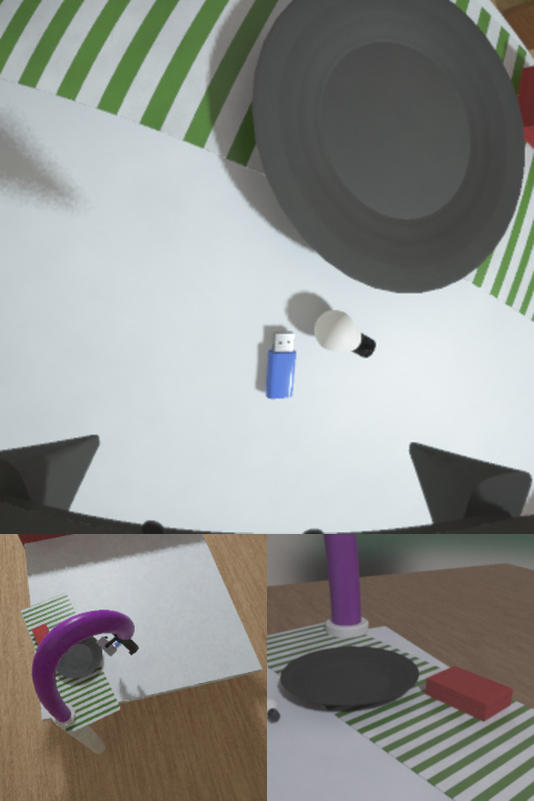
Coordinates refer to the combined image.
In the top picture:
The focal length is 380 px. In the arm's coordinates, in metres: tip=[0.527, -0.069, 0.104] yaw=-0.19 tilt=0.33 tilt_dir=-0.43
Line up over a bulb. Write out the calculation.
Bulb: at (342, 334)
Where the gripper would land: (204, 341)
Error right in the picture ~ 0.076 m
Error up in the picture ~ 0.006 m
Picture right, in the arm's axes = (cos(yaw), sin(yaw)) = (cos(-0.19), sin(-0.19)) = (0.982, -0.189)
Picture up, in the arm's axes = (-sin(yaw), cos(yaw)) = (0.189, 0.982)
Move = error right * picture right + error up * picture up = 0.076 * (0.982, -0.189) + 0.006 * (0.189, 0.982) = (0.076, -0.008) m
New position = tip + move = (0.527, -0.069) + (0.076, -0.008) = (0.603, -0.077) m
Length of the move = sqrt(0.076**2 + (-0.008)**2) = 0.076 m
Already lined up (within 0.02 m)? 0.076 >= 0.02, so no
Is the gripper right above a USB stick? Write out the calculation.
USB stick: at (280, 366)
Where the gripper would land: (204, 341)
Error right in the picture ~ 0.045 m
Error up in the picture ~ -0.017 m
Picture right, in the arm's axes = (cos(yaw), sin(yaw)) = (cos(-0.19), sin(-0.19)) = (0.982, -0.189)
Picture up, in the arm's axes = (-sin(yaw), cos(yaw)) = (0.189, 0.982)
Move = error right * picture right + error up * picture up = 0.045 * (0.982, -0.189) + (-0.017) * (0.189, 0.982) = (0.041, -0.025) m
New position = tip + move = (0.527, -0.069) + (0.041, -0.025) = (0.568, -0.094) m
Length of the move = sqrt(0.041**2 + (-0.025)**2) = 0.048 m
Lined up (within 0.02 m)? 0.048 >= 0.02, so no
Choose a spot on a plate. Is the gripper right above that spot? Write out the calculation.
Plate: at (389, 131)
Where the gripper would land: (204, 341)
Error right in the picture ~ 0.116 m
Error up in the picture ~ 0.128 m
Picture right, in the arm's axes = (cos(yaw), sin(yaw)) = (cos(-0.19), sin(-0.19)) = (0.982, -0.189)
Picture up, in the arm's axes = (-sin(yaw), cos(yaw)) = (0.189, 0.982)
Move = error right * picture right + error up * picture up = 0.116 * (0.982, -0.189) + 0.128 * (0.189, 0.982) = (0.138, 0.104) m
New position = tip + move = (0.527, -0.069) + (0.138, 0.104) = (0.665, 0.035) m
Length of the move = sqrt(0.138**2 + 0.104**2) = 0.173 m
Lined up (within 0.02 m)? 0.173 >= 0.02, so no
